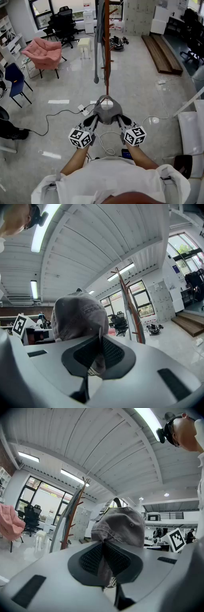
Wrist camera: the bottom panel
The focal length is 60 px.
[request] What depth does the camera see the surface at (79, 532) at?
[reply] approx. 329 cm
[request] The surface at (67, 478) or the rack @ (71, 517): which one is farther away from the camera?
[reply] the surface at (67, 478)
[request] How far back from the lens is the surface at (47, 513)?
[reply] approx. 285 cm
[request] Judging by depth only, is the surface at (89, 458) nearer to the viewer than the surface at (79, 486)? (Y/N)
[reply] Y
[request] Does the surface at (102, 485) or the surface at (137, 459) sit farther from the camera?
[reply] the surface at (102, 485)
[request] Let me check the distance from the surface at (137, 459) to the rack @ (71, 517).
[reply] approx. 200 cm
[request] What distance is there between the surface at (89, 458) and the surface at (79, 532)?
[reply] approx. 353 cm
